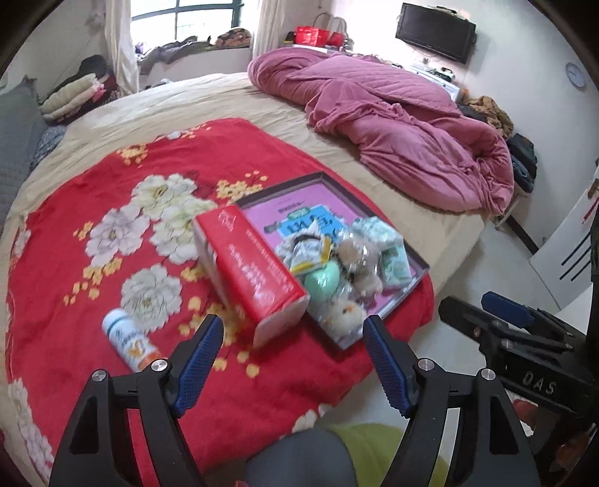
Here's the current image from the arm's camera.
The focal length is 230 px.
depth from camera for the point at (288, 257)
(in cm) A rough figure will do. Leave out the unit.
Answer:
32
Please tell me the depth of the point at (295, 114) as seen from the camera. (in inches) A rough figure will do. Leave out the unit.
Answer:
31
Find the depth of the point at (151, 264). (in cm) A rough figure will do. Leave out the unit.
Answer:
33
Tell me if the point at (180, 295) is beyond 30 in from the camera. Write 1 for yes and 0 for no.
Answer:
0
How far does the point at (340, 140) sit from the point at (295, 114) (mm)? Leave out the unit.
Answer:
265
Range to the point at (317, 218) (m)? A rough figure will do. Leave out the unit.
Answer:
0.43
